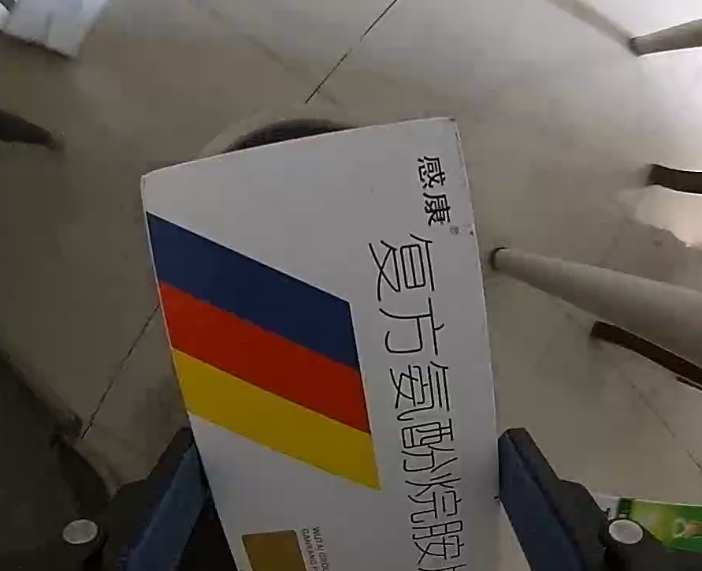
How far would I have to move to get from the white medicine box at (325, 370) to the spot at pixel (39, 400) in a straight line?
686 millimeters
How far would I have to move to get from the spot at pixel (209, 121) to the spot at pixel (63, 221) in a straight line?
248 millimeters
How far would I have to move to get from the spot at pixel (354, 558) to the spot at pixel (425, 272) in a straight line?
75 millimeters
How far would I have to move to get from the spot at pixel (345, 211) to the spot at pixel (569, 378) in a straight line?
907 millimeters
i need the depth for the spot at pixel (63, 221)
586 millimeters
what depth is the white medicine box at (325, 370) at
101 millimeters
